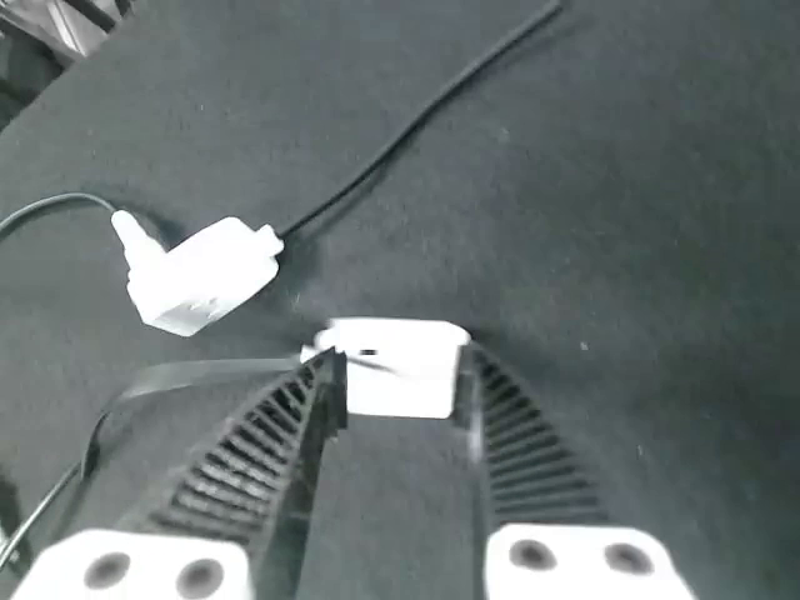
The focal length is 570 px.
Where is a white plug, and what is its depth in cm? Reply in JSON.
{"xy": [184, 286], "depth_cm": 20.9}
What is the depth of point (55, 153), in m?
0.271
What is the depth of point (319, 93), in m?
0.227
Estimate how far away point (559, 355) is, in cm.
18.4
